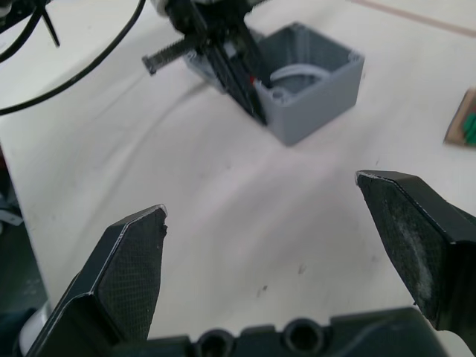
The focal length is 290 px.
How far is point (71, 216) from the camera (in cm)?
22.6
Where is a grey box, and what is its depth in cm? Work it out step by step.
Location: (316, 74)
Edge pixels: (276, 32), (333, 118)
Span in pixels = √((333 − 276)² + (118 − 32)²) = 103 px
True span ≈ 8.2 cm
Depth = focal length × true span / span in pixels = 290 × 8.2 / 103 = 23.1 cm
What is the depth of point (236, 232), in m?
0.193
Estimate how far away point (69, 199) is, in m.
0.236
